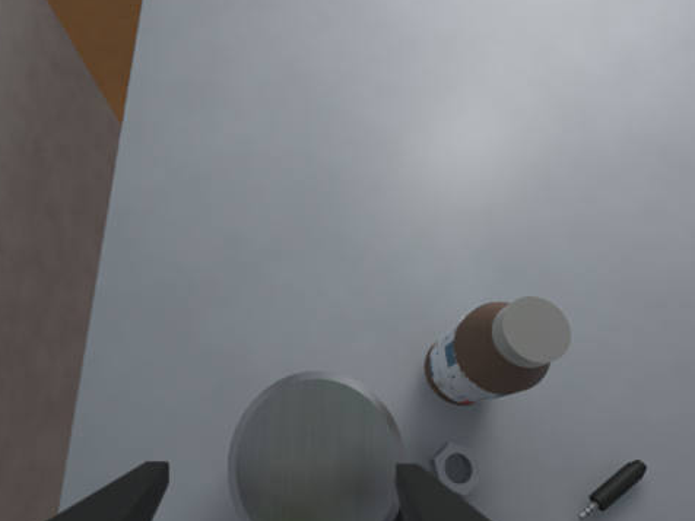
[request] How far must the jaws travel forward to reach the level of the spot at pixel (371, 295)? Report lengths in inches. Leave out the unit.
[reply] 7.6
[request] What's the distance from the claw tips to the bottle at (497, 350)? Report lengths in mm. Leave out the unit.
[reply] 123
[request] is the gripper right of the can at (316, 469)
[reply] No
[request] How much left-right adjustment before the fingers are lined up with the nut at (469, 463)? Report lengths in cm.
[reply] right 10.3
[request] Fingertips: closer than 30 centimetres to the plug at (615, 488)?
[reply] Yes
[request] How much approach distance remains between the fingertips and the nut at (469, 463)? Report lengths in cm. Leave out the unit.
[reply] 13.3
